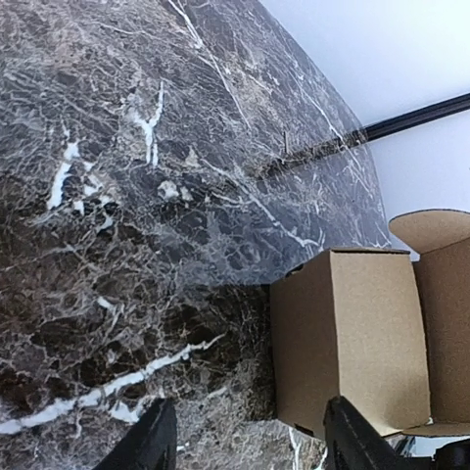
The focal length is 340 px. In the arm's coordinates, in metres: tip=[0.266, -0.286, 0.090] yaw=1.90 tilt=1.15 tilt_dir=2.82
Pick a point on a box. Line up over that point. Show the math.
Box: at (432, 325)
Spot straight below the gripper: (110, 392)
Offset right in the image ≈ 0.189 m
Offset up in the image ≈ 0.036 m
Image right, in the arm's axes = (cos(yaw), sin(yaw)) = (cos(1.90), sin(1.90)) = (-0.323, 0.946)
Image up, in the arm's axes = (-sin(yaw), cos(yaw)) = (-0.946, -0.323)
Move = offset right × image right + offset up × image up = 0.189 × (-0.323, 0.946) + 0.036 × (-0.946, -0.323) = (-0.095, 0.167) m
New position = tip + move = (0.266, -0.286) + (-0.095, 0.167) = (0.171, -0.119) m
Distance to move = √((-0.095)² + 0.167²) = 0.192 m
Lined up before moving (within 0.02 m)? 0.192 ≥ 0.02, so no
